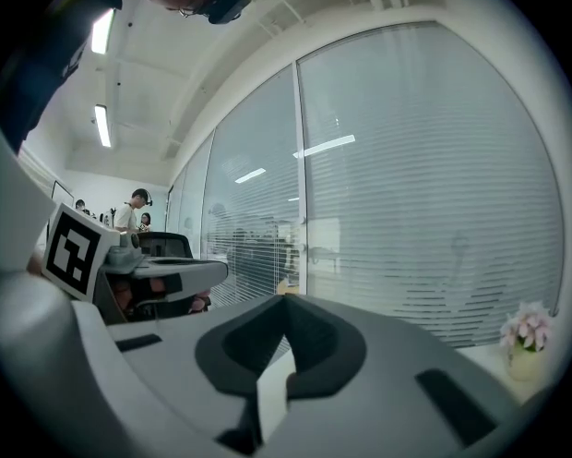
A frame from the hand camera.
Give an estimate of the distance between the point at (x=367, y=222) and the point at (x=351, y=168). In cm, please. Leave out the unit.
20.2
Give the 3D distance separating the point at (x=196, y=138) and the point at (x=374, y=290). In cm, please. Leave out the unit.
254.2
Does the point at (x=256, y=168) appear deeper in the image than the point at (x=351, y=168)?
Yes
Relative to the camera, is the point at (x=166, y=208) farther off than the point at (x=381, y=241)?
Yes
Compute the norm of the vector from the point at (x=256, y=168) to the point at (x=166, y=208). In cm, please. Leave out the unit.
345.3
